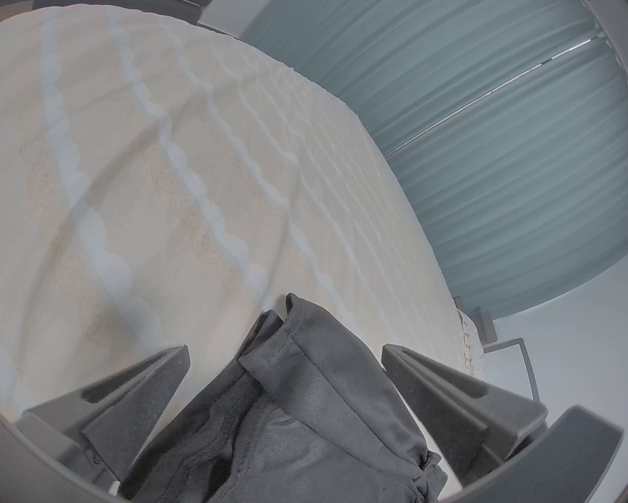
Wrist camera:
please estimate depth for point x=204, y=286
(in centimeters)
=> 11.8cm.
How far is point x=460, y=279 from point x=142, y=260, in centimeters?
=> 204.3cm.
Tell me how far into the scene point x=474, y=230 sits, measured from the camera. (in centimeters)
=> 140.4cm.
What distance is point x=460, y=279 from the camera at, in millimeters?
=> 1616mm.
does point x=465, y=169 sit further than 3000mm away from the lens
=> No.
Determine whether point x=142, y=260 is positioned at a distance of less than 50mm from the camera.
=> No.
